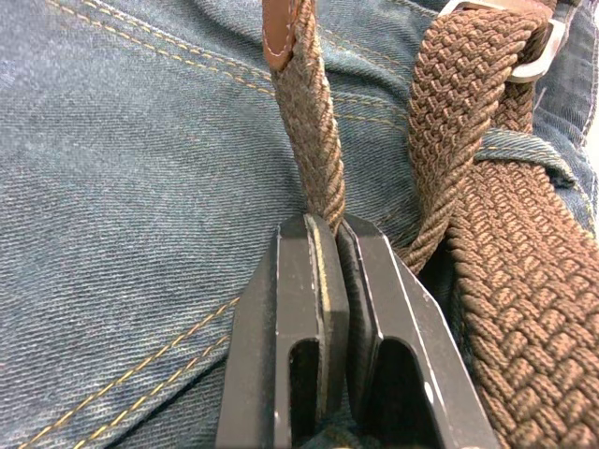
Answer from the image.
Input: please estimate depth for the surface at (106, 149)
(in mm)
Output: About 104 millimetres.
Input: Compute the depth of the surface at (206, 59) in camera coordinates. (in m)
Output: About 0.128 metres.
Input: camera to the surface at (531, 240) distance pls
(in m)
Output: About 0.084 metres.
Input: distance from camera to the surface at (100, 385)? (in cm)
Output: About 7.7 centimetres.
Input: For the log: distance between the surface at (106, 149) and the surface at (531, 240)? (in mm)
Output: About 113 millimetres.
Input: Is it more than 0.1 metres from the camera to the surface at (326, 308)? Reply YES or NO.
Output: NO.
